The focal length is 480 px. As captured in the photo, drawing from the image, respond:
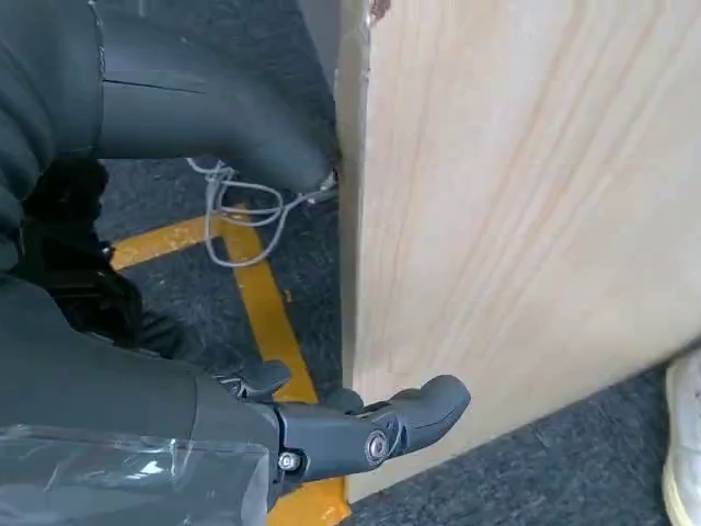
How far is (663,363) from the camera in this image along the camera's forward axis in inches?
16.83

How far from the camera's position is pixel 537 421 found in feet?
1.384

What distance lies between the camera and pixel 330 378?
0.445 metres

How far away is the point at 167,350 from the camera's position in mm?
444
